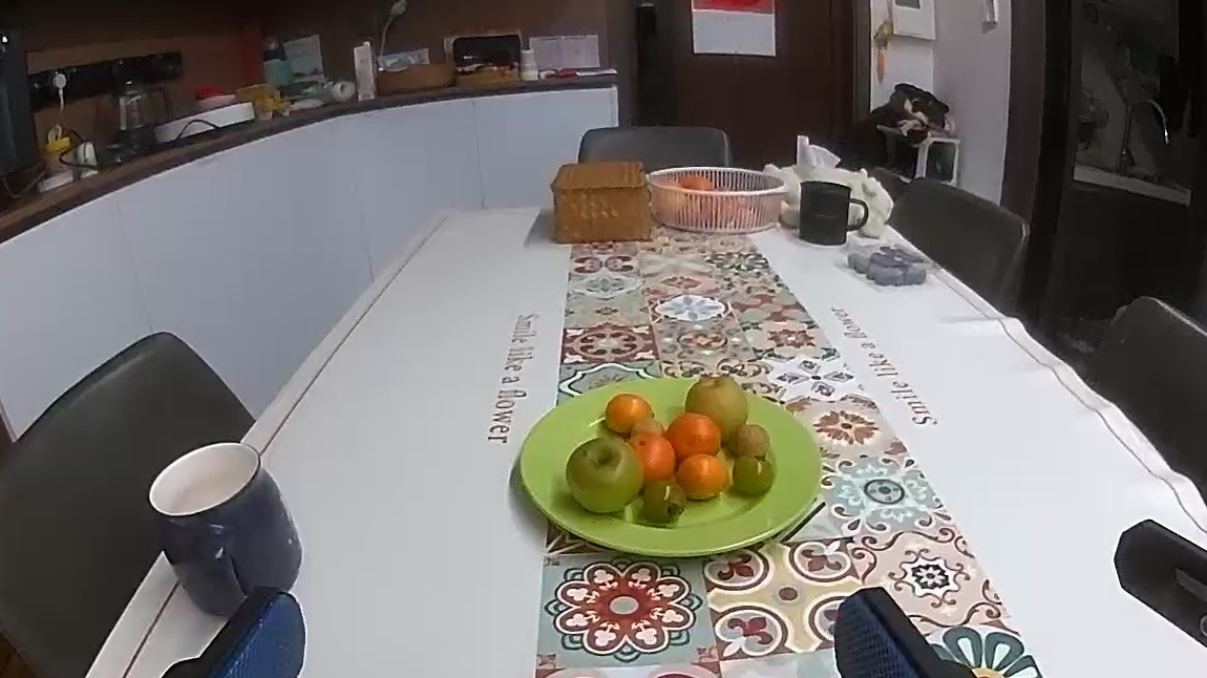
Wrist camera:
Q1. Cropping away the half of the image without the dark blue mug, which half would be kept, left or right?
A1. left

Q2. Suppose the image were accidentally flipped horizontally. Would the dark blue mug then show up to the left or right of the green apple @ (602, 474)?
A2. right

